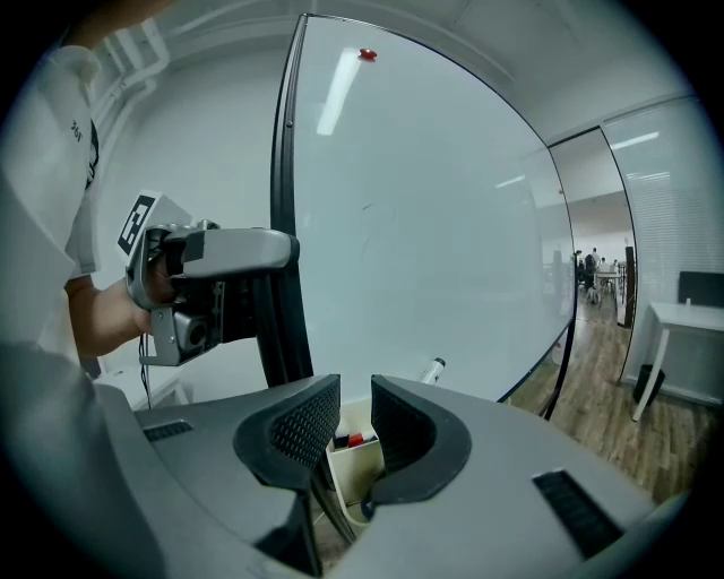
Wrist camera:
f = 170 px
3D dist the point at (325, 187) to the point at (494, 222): 95 centimeters
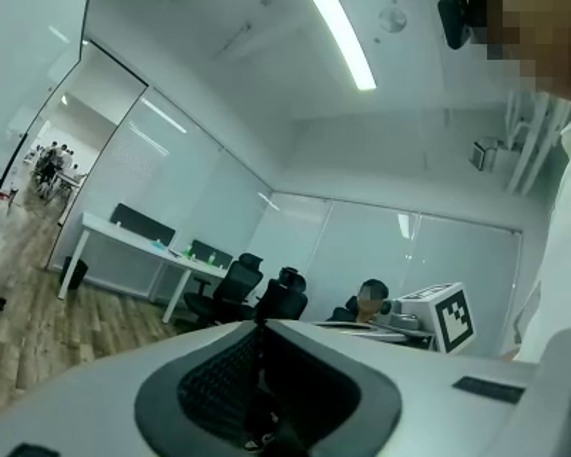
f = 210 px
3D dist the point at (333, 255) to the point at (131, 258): 253 centimeters
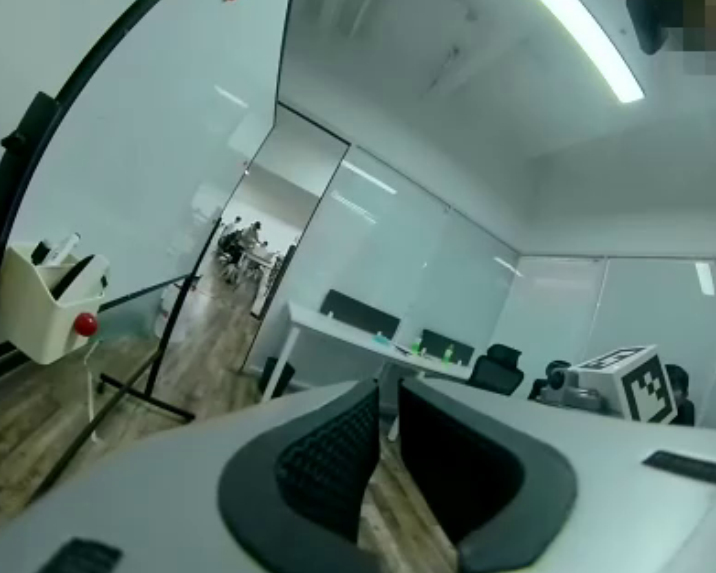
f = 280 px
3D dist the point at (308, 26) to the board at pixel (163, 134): 285 centimeters
